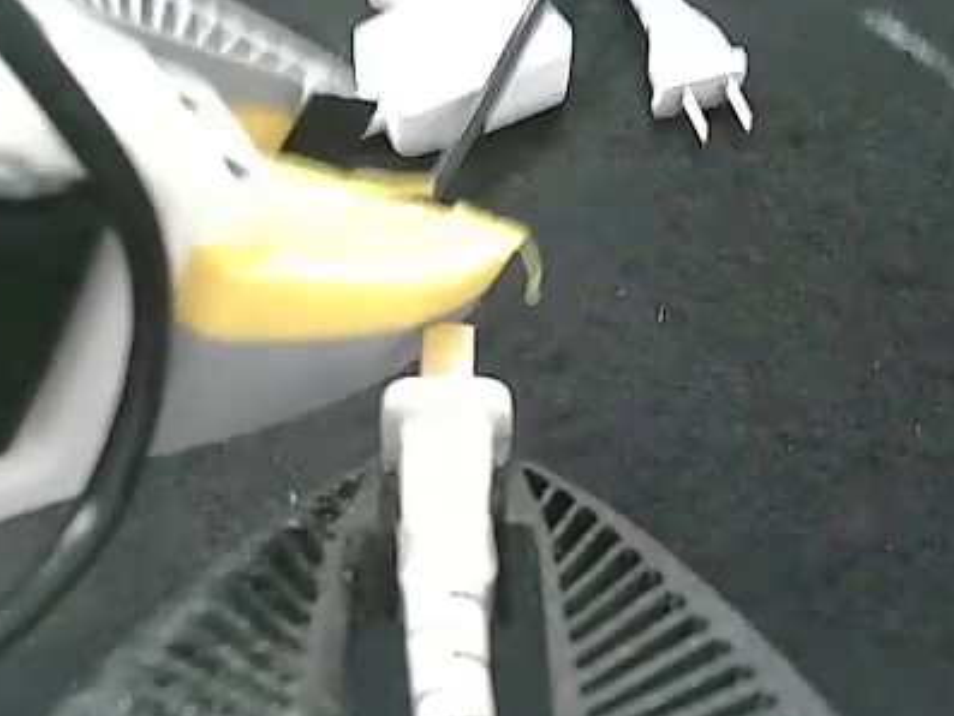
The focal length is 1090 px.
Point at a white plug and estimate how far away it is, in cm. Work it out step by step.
Location: (695, 70)
Edges: (647, 59), (729, 43)
Size in the image = √((729 − 647)² + (59 − 43)²) = 84 px
Actual size ≈ 2.1 cm
Distance = focal length × actual size ÷ size in the image = 1090 × 2.1 ÷ 84 = 27.2 cm
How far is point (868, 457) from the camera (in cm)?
23.8
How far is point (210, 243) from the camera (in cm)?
9.5
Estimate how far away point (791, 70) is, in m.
0.292
